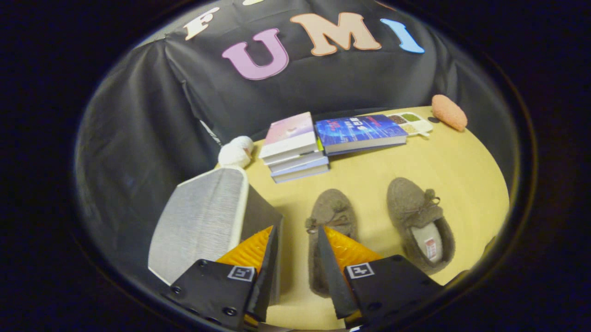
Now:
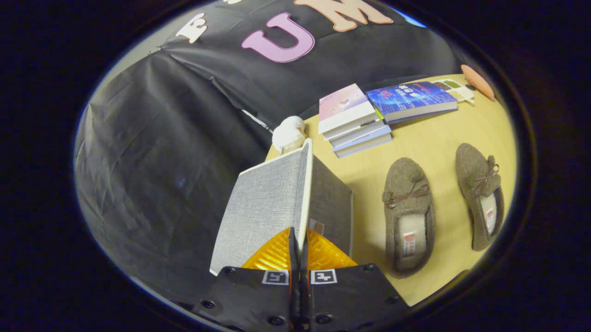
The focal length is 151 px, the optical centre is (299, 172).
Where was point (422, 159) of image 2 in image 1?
[354, 191]
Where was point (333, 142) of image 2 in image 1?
[272, 167]
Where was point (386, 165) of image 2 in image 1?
[316, 194]
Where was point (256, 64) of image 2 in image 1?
[227, 76]
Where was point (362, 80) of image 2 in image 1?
[321, 107]
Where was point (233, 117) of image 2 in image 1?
[190, 126]
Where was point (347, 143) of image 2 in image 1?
[285, 170]
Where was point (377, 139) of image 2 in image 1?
[314, 169]
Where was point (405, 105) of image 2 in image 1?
[348, 138]
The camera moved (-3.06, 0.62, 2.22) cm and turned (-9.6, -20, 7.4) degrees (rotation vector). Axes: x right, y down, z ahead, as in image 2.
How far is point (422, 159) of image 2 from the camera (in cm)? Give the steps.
Match in image 1: (354, 191)
Lens distortion: too large to triangulate
Estimated depth ≈ 25.0 cm
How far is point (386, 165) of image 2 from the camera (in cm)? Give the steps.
Match in image 1: (316, 194)
Lens distortion: too large to triangulate
Estimated depth ≈ 31.0 cm
